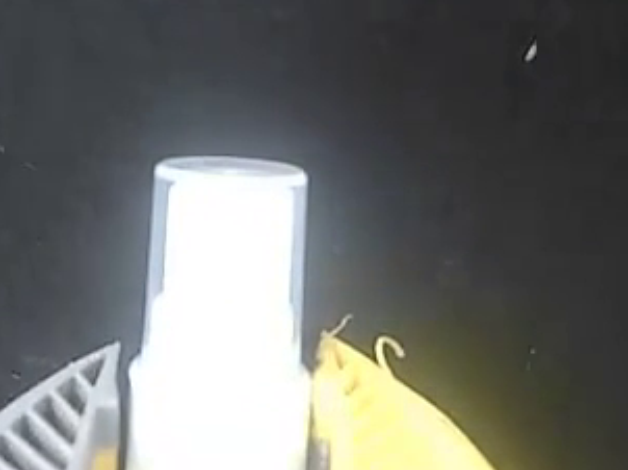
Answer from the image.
**Which has the larger depth value, the surface at <65, 38> or the surface at <350, 421>?**
Seen from the camera, of the surface at <65, 38> and the surface at <350, 421> the further one is the surface at <65, 38>.

**What depth would a depth sensor at the camera report for the surface at <196, 57>? Use centimeters.**
Seen from the camera, the surface at <196, 57> lies at a depth of 20.7 centimeters.

**Tell me the distance between the camera and the surface at <593, 200>. Use centimeters.**
The surface at <593, 200> has a depth from the camera of 21.4 centimeters.

